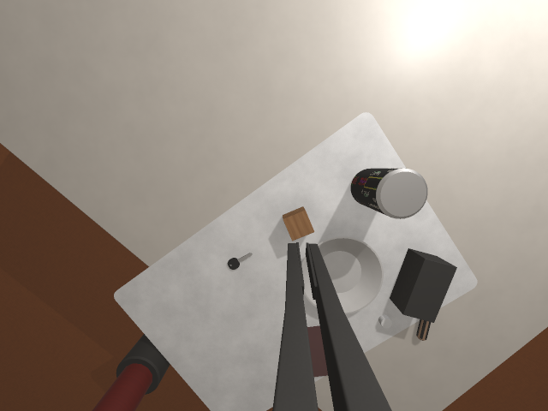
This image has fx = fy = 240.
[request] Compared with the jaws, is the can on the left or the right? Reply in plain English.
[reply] Right!
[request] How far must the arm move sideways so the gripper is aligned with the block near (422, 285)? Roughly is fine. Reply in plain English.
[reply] About 224 mm right.
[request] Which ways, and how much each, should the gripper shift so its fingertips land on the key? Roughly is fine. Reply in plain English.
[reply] 95 mm left, 187 mm down and 220 mm forward in the gripper frame.
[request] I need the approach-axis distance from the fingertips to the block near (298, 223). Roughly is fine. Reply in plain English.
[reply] Still 207 mm.
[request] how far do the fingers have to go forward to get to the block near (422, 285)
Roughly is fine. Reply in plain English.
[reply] 167 mm more.
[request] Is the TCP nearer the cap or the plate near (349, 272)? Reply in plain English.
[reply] The plate.
